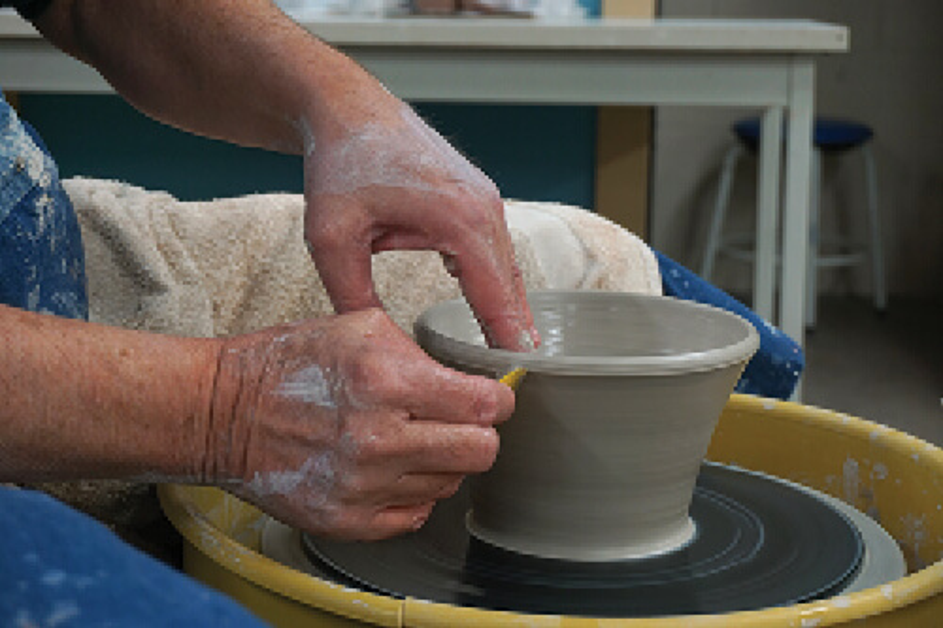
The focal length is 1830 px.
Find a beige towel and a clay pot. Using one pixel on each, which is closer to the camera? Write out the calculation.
Beige towel: at (283, 287), depth ≈ 122.7 cm
Clay pot: at (596, 419), depth ≈ 94.1 cm
Comparison: 94.1 < 122.7
Answer: clay pot
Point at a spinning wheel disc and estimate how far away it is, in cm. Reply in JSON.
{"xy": [679, 581], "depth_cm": 95.0}
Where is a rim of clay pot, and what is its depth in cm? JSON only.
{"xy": [696, 317], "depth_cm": 104.4}
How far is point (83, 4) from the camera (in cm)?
115.9
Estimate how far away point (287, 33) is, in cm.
108.6
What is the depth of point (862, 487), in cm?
108.3
